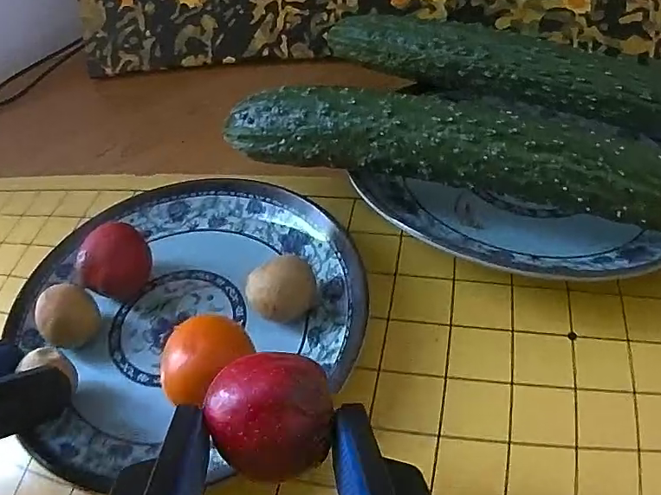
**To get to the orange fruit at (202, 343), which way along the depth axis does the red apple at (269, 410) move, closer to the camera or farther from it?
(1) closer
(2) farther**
2

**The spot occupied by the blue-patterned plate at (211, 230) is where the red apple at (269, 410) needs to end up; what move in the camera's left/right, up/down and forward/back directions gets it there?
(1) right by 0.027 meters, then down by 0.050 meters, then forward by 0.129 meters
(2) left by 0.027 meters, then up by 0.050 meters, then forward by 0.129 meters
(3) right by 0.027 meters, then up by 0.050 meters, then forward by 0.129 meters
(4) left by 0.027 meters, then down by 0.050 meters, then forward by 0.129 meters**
2

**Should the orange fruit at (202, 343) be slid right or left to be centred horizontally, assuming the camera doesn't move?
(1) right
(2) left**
1

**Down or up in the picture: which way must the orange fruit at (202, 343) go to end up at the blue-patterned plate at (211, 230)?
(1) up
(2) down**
1

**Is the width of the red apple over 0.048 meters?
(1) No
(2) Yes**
1

